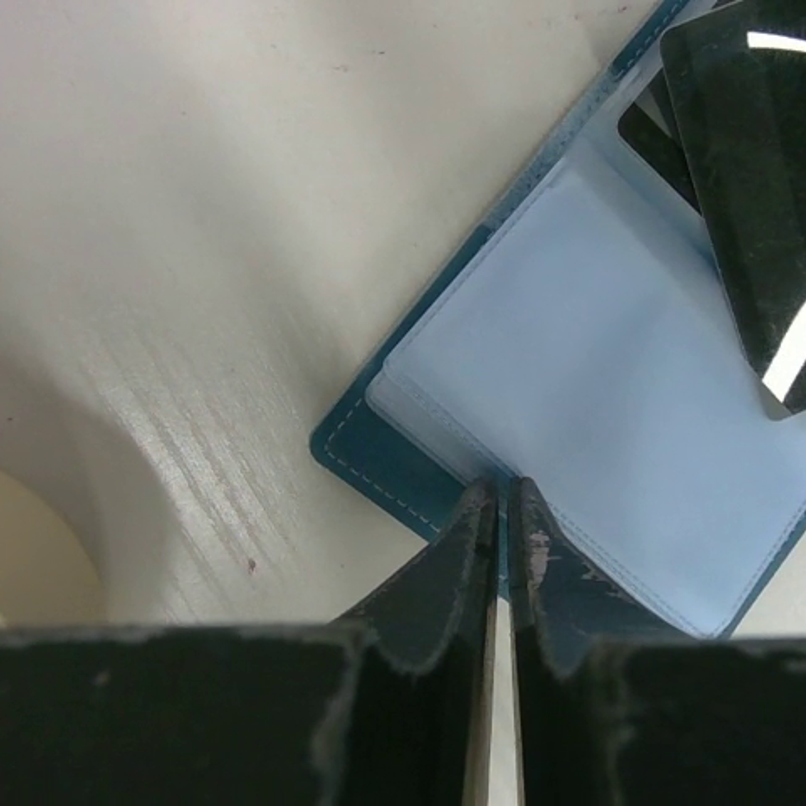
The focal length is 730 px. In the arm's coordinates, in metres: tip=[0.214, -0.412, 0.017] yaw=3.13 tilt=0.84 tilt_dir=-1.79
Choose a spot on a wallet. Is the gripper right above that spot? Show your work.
Wallet: pixel (556, 373)
Spot straight below the gripper: (494, 489)
Error right in the picture ≈ 0.012 m
Error up in the picture ≈ 0.024 m
Picture right, in the arm's axes = (cos(yaw), sin(yaw)) = (cos(3.13), sin(3.13)) = (-1.000, 0.012)
Picture up, in the arm's axes = (-sin(yaw), cos(yaw)) = (-0.012, -1.000)
Move = error right × picture right + error up × picture up = 0.012 × (-1.000, 0.012) + 0.024 × (-0.012, -1.000) = (-0.012, -0.024) m
Goal = tip + move = (0.214, -0.412) + (-0.012, -0.024) = (0.202, -0.436) m
Distance to move = √((-0.012)² + (-0.024)²) = 0.027 m
Lined up (within 0.02 m)? 0.027 ≥ 0.02, so no
